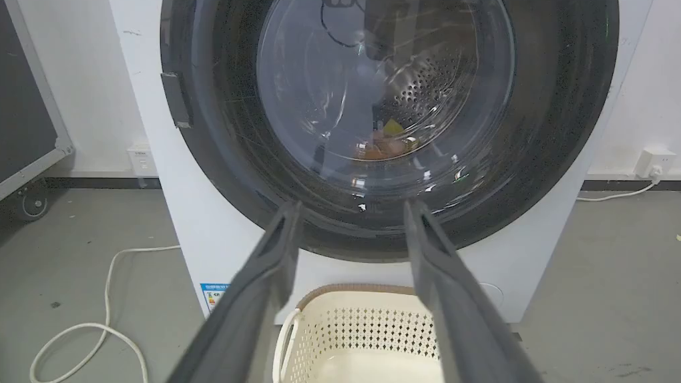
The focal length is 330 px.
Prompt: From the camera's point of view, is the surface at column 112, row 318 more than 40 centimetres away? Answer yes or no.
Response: Yes

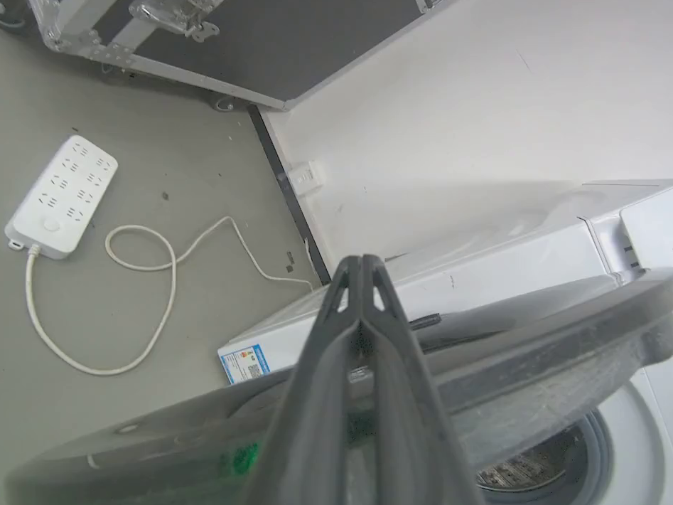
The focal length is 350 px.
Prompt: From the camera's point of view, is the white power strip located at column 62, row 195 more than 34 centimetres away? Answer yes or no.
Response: Yes

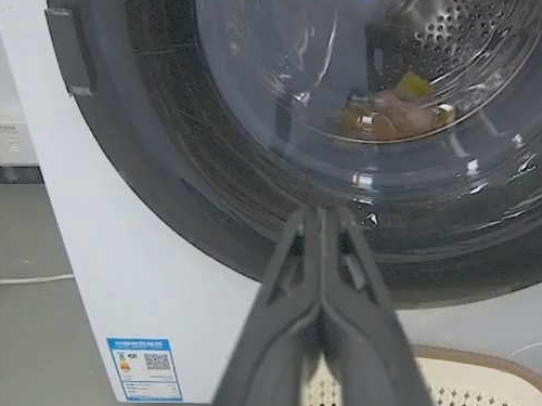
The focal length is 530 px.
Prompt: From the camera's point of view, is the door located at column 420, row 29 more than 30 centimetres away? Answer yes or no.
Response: Yes

